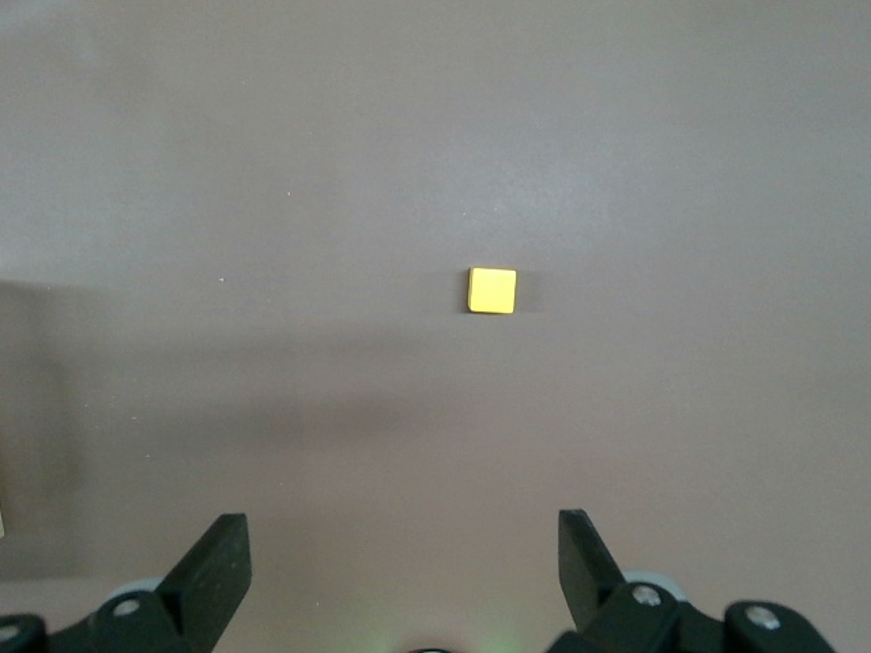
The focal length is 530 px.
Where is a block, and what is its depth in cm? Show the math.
Location: (491, 286)
Edges: (468, 291), (515, 291)
Span in pixels = 515 − 468 = 47 px
Real span ≈ 5.4 cm
Depth = focal length × real span / span in pixels = 530 × 5.4 / 47 = 60.9 cm
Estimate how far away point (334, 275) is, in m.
0.658
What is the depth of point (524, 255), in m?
0.654
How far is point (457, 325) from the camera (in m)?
0.666
